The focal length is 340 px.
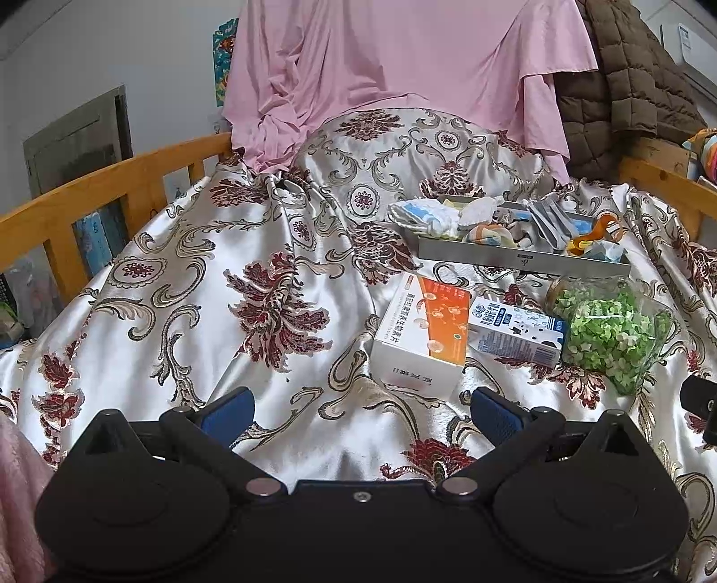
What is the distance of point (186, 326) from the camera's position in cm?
26.0

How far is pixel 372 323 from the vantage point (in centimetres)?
33.3

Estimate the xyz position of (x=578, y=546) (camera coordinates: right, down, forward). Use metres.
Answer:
(0.037, 0.040, 0.038)

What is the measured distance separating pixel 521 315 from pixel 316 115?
97.7cm

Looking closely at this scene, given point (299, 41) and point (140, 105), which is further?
point (140, 105)

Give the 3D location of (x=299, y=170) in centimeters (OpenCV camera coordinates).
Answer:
(-14.4, -31.6, 70.7)

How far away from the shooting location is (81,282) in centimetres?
34.5

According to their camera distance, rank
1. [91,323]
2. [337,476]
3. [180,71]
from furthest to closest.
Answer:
[180,71]
[91,323]
[337,476]

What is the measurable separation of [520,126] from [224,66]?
108.8cm

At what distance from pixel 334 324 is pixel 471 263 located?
0.263 metres

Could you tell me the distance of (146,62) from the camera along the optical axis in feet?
2.974

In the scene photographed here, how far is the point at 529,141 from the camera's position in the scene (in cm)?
76.7

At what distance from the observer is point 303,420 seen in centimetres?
21.0

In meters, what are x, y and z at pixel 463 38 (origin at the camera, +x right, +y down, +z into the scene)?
(0.352, -0.952, 0.851)

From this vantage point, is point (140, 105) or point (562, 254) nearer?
point (562, 254)

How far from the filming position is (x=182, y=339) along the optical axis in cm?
25.1

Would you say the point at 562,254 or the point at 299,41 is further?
the point at 299,41

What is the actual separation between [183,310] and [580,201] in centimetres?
87.1

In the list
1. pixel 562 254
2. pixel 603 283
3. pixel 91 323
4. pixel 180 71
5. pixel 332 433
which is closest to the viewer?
pixel 332 433

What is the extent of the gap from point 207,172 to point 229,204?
0.484 meters

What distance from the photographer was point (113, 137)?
3.429ft

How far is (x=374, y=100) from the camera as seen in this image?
2.966ft

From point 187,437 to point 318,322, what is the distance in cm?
26.6
